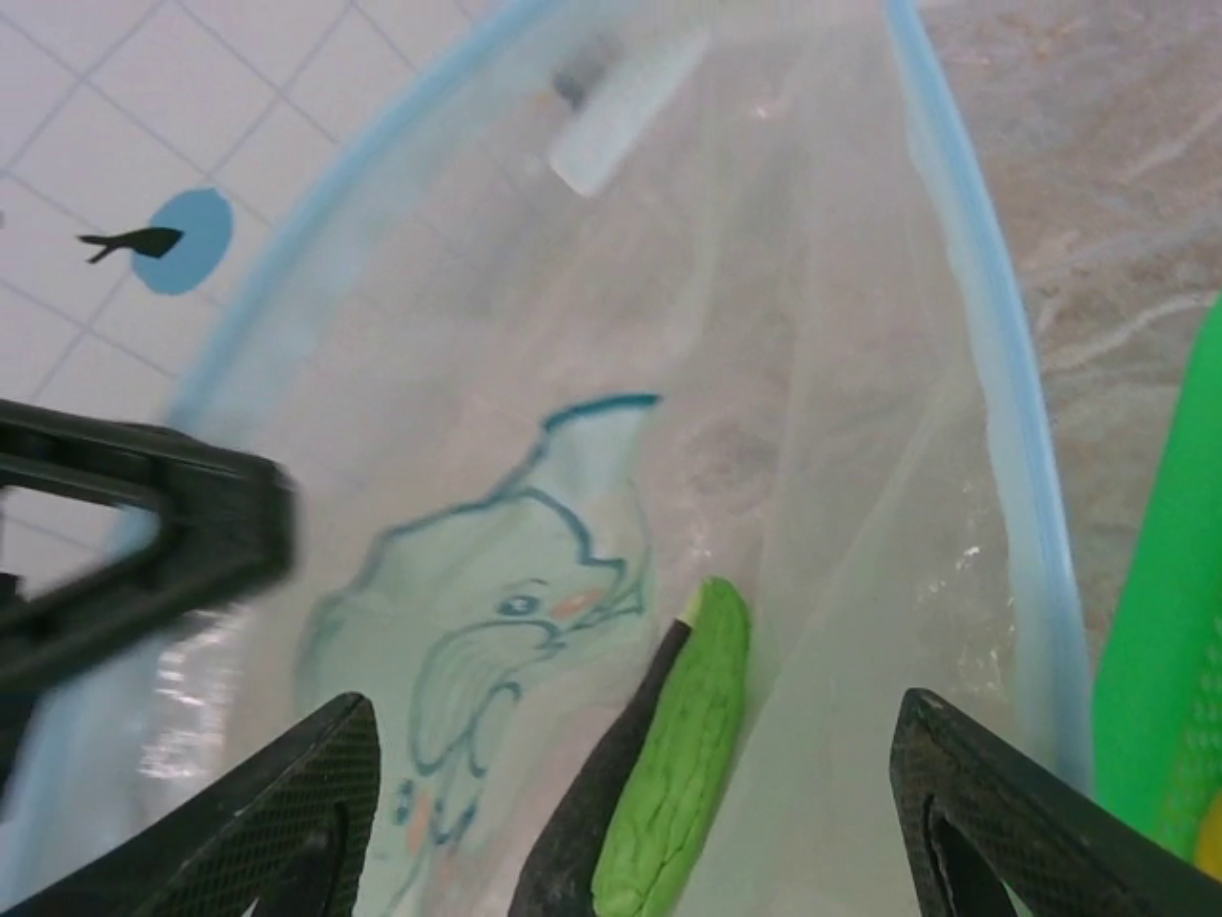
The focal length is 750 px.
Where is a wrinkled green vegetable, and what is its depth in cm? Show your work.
Location: (669, 801)
Opposite edges: (646, 742), (726, 772)
Size in the image = √((726 - 646)² + (772 - 742)²) = 85 px
True size ≈ 3.9 cm
Depth = focal length · true size / size in the image = 750 · 3.9 / 85 = 34.4 cm
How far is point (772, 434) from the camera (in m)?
0.390
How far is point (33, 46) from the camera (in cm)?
45.3
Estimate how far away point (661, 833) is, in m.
0.319
